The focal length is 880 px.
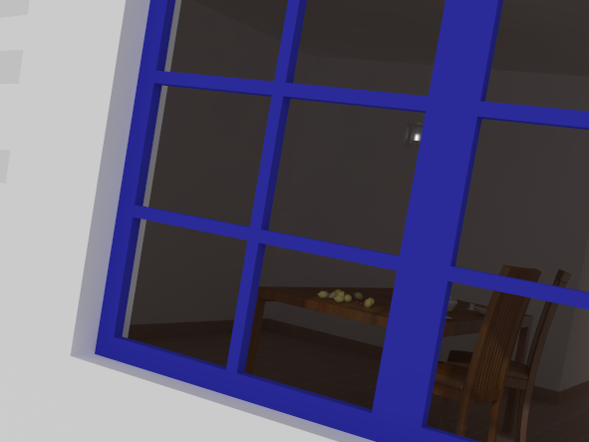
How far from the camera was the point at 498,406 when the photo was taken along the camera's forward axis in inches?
168

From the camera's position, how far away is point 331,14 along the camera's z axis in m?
6.17

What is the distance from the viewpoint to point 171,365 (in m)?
2.13

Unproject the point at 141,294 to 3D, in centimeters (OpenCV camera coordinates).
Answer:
(-113, 54, 651)

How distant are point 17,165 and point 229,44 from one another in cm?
479

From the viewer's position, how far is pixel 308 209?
7.91m

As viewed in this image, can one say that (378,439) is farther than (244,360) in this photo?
No

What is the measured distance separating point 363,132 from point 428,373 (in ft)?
19.7

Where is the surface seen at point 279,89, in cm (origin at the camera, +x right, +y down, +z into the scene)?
(-3, -30, 202)

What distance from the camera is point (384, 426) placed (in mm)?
1833

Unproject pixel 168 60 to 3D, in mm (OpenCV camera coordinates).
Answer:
(-327, -417, 2337)

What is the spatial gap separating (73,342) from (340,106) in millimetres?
5850

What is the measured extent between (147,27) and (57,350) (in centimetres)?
84

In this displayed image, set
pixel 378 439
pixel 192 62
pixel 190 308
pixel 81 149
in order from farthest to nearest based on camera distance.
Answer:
pixel 190 308, pixel 192 62, pixel 81 149, pixel 378 439

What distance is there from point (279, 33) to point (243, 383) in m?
5.52

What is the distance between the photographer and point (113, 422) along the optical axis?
2.11 meters

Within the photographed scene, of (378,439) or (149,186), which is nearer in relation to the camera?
(378,439)

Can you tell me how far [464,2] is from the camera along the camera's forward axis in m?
1.81

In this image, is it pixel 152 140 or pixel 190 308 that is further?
pixel 190 308

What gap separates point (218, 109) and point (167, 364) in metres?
4.99

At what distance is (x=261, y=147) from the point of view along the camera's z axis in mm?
7539

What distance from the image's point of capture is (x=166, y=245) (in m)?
6.68

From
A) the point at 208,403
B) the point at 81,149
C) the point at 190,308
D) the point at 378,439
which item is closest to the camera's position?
the point at 378,439
